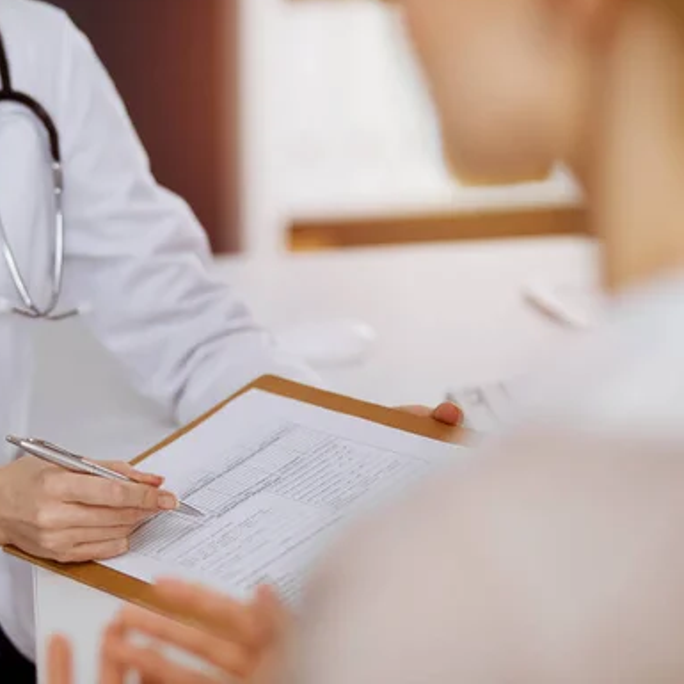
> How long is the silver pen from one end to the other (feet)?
~0.5 feet.
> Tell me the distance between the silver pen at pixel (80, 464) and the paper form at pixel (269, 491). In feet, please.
~0.4 feet.
